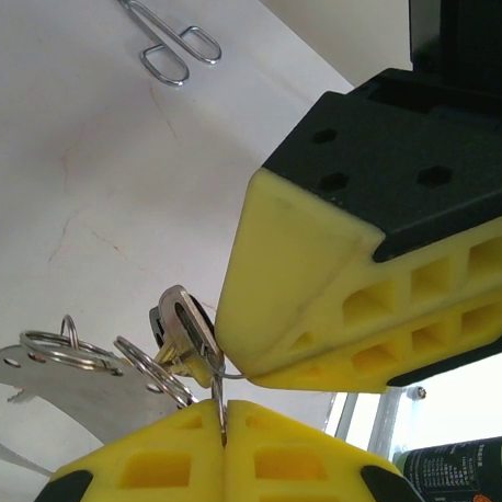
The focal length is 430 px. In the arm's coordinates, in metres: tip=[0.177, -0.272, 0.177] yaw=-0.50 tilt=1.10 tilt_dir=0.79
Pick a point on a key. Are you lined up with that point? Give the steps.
Key: pixel (184, 330)
Spot straight below the gripper: (72, 490)
Gap right in the image ≈ -0.010 m (measured parallel to the ground, though from here the point appears right of the landing spot)
Gap up in the image ≈ 0.021 m
Image right, in the arm's axes = (cos(yaw), sin(yaw)) = (cos(-0.50), sin(-0.50)) = (0.878, -0.479)
Image up, in the arm's axes = (-sin(yaw), cos(yaw)) = (0.479, 0.878)
Move = gap right × image right + gap up × image up = -0.010 × (0.878, -0.479) + 0.021 × (0.479, 0.878) = (0.001, 0.023) m
Goal = tip + move = (0.177, -0.272) + (0.001, 0.023) = (0.178, -0.249) m
Distance to move = √(0.001² + 0.023²) = 0.023 m
Lined up (within 0.02 m)? 0.023 ≥ 0.02, so no
